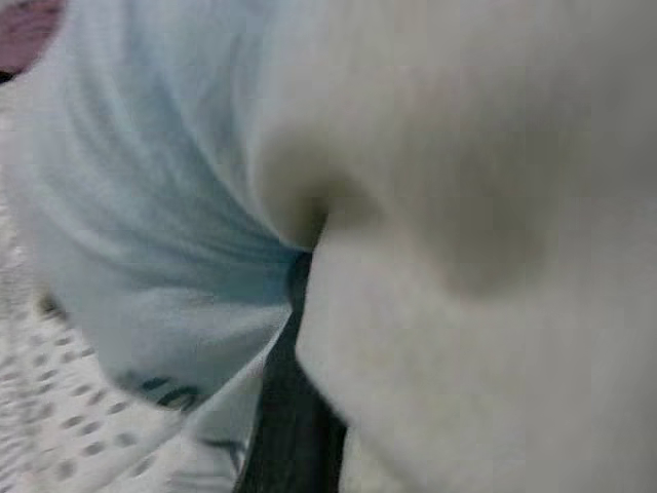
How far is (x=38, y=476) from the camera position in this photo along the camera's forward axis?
0.17 m

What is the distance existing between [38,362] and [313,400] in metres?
0.21

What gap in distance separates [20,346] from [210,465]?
0.14m

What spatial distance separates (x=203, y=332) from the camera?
98 mm

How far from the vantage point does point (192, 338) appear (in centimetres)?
10.0

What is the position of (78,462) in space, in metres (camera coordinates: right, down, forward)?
(-0.101, 0.088, 0.169)

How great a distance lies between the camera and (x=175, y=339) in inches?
3.98

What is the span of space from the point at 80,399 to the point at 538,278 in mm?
207

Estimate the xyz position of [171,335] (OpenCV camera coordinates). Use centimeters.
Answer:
(-3.8, 2.2, 10.1)

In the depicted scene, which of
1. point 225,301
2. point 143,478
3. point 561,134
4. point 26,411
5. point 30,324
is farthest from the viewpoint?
point 30,324

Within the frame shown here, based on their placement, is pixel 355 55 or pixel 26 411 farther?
pixel 26 411

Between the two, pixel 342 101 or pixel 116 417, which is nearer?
pixel 342 101

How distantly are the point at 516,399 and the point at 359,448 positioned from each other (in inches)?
0.91

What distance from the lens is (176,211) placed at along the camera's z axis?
0.259 ft

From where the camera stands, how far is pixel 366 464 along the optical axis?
6.0cm

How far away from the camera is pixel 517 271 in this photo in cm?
6.1

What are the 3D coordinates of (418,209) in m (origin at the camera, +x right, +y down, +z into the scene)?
(0.013, -0.005, 0.063)

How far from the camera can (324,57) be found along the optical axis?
0.06 metres

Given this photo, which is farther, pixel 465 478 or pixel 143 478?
pixel 143 478

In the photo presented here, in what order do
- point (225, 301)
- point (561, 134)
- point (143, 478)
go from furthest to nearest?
point (143, 478) > point (225, 301) > point (561, 134)

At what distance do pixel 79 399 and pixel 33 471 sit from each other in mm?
31

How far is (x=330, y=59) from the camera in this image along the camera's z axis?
0.206 ft

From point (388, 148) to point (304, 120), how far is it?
15 millimetres
